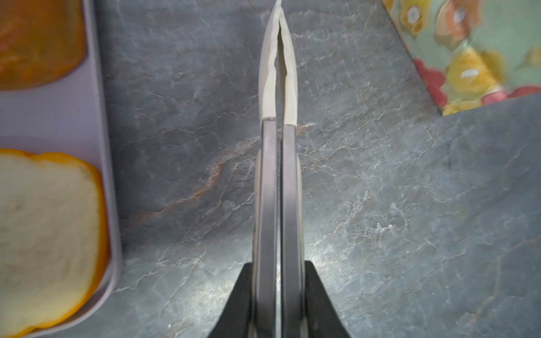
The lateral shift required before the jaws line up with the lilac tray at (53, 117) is 15.4 centimetres left.
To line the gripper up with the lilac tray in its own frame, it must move 5.6 centimetres up.
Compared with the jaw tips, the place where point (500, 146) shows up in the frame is higher.
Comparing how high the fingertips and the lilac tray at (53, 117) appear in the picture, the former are lower.
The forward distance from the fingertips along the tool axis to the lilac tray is 7.5 centimetres.
